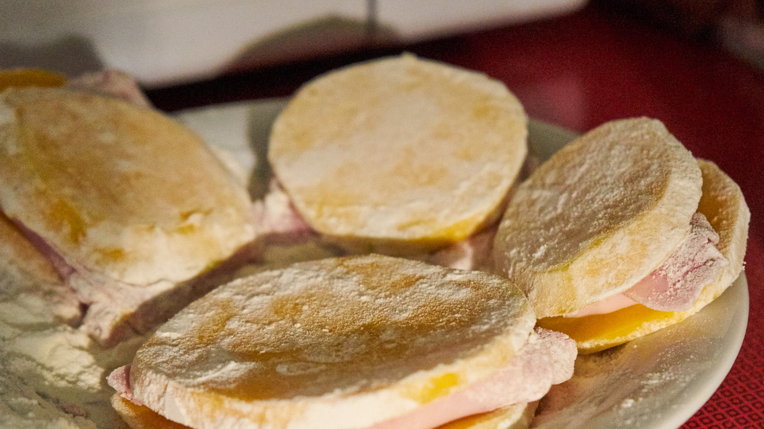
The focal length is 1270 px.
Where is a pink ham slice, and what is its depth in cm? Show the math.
Location: (449, 408)
Edges: (124, 396), (572, 373)
Apparent size = √((572 − 124)² + (396 − 373)²) = 449 px
Actual size ≈ 10.6 cm
Distance = focal length × actual size ÷ apparent size = 1270 × 10.6 ÷ 449 = 30.0 cm
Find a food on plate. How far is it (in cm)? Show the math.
Location: (346, 361)
Edges: (112, 378), (572, 346)
Apparent size = √((572 − 112)² + (378 − 346)²) = 461 px
Actual size ≈ 11.1 cm
Distance = focal length × actual size ÷ apparent size = 1270 × 11.1 ÷ 461 = 30.6 cm
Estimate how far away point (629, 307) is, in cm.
32.9
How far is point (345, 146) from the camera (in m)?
0.40
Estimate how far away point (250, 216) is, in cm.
39.9
